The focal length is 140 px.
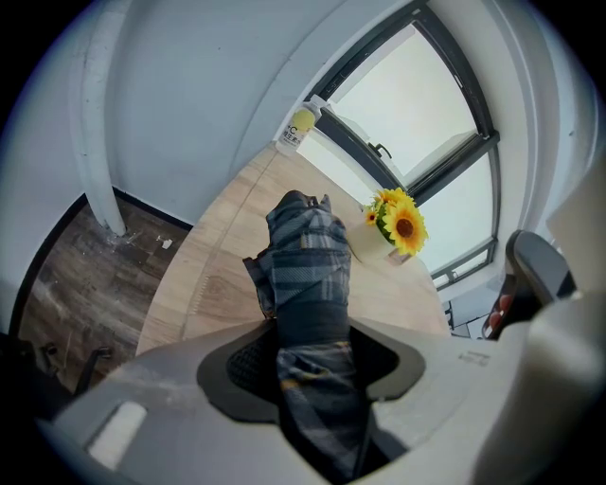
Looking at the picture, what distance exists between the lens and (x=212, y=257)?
0.458 ft

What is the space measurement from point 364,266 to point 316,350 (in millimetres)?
285

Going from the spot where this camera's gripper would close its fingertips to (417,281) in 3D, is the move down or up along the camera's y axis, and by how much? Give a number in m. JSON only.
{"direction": "down", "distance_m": 0.117}

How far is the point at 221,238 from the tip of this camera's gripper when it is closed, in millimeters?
134

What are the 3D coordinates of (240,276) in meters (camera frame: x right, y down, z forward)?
(-0.072, 0.034, 0.149)

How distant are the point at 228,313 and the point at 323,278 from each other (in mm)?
105

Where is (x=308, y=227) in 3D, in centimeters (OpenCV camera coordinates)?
(0.1, -1.1, 9.0)

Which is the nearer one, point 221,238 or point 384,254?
point 221,238

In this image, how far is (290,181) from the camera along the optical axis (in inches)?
12.66

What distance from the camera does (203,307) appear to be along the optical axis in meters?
0.11

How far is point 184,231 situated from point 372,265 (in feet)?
3.27

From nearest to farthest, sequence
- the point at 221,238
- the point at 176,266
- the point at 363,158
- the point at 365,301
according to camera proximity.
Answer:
the point at 176,266
the point at 221,238
the point at 365,301
the point at 363,158

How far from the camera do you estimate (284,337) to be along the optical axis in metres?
0.08

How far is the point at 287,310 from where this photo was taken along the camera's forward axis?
79 millimetres

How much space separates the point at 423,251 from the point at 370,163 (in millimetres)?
1211

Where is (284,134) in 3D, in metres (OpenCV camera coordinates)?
(-0.061, -0.315, 0.347)

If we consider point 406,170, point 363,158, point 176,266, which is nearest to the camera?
point 176,266

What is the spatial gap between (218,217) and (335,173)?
31.03 inches

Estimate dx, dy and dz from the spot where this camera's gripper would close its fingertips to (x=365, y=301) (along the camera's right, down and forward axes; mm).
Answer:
(107, 56, 145)

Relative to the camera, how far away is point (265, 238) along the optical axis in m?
0.20

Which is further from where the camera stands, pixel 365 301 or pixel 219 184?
pixel 219 184

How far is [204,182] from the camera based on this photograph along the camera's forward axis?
504mm

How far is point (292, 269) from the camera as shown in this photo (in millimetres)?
82

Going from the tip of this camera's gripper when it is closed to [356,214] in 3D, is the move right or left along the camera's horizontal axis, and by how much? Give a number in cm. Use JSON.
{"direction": "right", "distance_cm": 16.5}

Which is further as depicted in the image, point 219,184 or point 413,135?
point 413,135

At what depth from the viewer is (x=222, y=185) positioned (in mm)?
521

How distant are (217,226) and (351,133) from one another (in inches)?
29.74
